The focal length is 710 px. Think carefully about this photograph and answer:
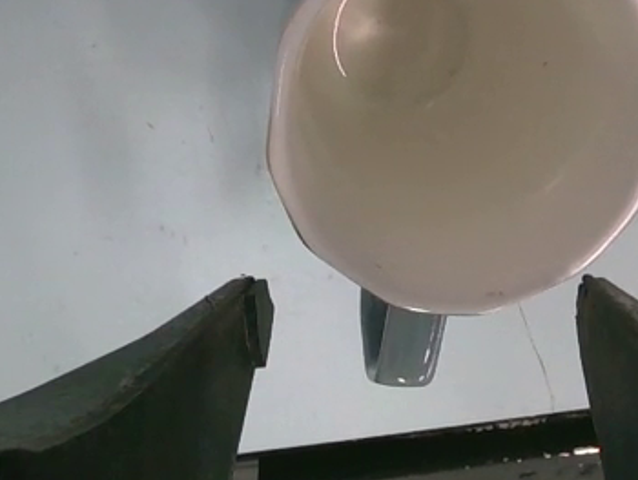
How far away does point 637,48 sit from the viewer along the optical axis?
13.9 cm

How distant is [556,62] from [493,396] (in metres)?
0.174

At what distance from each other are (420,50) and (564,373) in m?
0.159

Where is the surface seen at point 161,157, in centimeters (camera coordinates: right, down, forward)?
(-5.3, -2.9, 25.6)

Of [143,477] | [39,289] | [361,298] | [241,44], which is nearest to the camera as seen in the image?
[143,477]

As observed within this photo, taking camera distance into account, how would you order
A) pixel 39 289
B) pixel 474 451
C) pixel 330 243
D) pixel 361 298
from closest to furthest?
pixel 330 243, pixel 361 298, pixel 39 289, pixel 474 451

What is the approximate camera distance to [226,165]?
0.258m

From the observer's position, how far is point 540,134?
0.182m

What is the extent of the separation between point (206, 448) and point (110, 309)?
169mm

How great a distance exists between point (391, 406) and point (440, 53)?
0.152 metres

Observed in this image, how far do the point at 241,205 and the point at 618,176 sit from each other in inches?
5.81

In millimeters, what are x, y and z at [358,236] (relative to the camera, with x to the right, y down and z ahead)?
(9, -1, 154)

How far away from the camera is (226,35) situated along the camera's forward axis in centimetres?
23.9

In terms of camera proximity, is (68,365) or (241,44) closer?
(241,44)

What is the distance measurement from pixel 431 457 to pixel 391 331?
6.62 inches

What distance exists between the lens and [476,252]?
163 mm

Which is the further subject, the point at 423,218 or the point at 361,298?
the point at 361,298

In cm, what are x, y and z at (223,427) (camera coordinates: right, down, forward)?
(-1.6, 3.3, 13.1)

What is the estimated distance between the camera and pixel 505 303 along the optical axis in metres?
0.151

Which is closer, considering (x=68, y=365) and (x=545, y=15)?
(x=545, y=15)

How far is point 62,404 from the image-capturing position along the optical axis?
90 mm

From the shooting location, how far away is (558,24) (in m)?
0.169

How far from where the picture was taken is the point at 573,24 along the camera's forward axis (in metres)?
0.160
